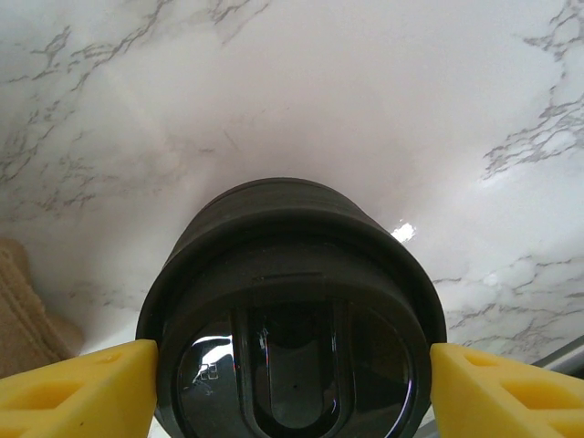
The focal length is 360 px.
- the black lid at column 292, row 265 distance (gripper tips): 0.026 m.
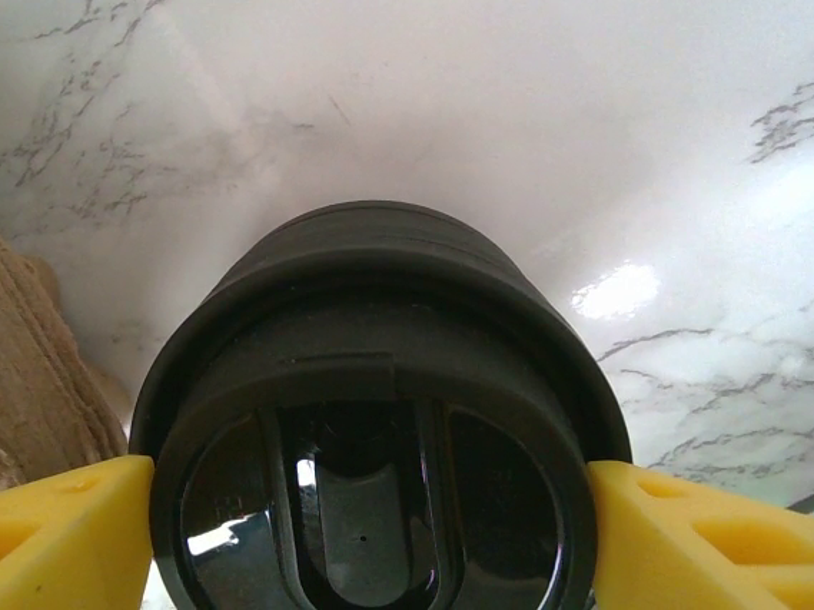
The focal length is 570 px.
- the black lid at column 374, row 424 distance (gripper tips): 0.013 m.
